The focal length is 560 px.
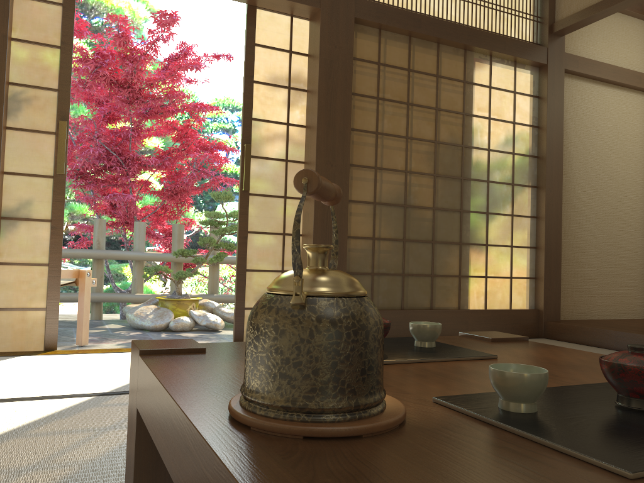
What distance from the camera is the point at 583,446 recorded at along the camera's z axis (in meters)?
0.57

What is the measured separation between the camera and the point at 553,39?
15.1 ft

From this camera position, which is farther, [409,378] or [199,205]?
[199,205]

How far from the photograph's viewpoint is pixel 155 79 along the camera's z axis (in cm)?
569

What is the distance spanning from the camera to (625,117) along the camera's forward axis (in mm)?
5047

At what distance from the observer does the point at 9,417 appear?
5.87ft

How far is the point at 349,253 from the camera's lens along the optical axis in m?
3.85

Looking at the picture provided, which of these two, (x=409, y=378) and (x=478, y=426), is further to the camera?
(x=409, y=378)

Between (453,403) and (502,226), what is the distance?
12.9 ft

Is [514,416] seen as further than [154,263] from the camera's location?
No

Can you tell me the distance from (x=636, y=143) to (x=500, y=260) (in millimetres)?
1932

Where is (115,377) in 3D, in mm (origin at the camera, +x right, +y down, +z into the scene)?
(-904, 596, 2441)

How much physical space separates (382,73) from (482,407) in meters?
3.58

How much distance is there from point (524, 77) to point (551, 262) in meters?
1.53

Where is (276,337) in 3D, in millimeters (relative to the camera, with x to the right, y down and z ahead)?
(-51, 107, 623)

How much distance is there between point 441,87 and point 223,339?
103 inches

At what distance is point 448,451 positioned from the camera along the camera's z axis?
567 millimetres

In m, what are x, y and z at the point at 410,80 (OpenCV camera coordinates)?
(0.65, -1.18, 4.10)

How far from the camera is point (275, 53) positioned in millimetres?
3770

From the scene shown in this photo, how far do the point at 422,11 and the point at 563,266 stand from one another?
2.37 metres

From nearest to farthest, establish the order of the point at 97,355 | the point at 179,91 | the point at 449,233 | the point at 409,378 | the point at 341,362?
1. the point at 341,362
2. the point at 409,378
3. the point at 97,355
4. the point at 449,233
5. the point at 179,91

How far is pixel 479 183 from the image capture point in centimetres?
434

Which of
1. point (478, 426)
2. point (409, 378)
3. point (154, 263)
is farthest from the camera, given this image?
point (154, 263)
